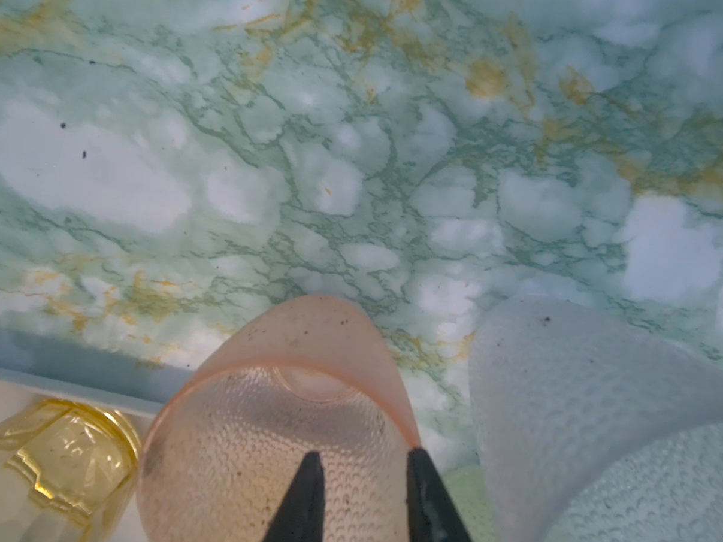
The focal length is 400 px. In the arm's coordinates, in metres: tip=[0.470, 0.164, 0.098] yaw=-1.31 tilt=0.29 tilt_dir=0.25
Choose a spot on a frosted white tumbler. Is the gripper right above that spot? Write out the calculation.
Frosted white tumbler: at (629, 423)
Where the gripper would land: (359, 330)
Error right in the image ≈ 0.053 m
Error up in the image ≈ 0.019 m, ignoring height (the point only appears below the landing spot because of the viewpoint)
Image right, in the arm's axes = (cos(yaw), sin(yaw)) = (cos(-1.31), sin(-1.31)) = (0.258, -0.966)
Image up, in the arm's axes = (-sin(yaw), cos(yaw)) = (0.966, 0.258)
Move = error right × image right + error up × image up = 0.053 × (0.258, -0.966) + 0.019 × (0.966, 0.258) = (0.032, -0.046) m
New position = tip + move = (0.470, 0.164) + (0.032, -0.046) = (0.502, 0.118) m
Distance to move = √(0.032² + (-0.046)²) = 0.056 m
Lined up (within 0.02 m)? 0.056 ≥ 0.02, so no
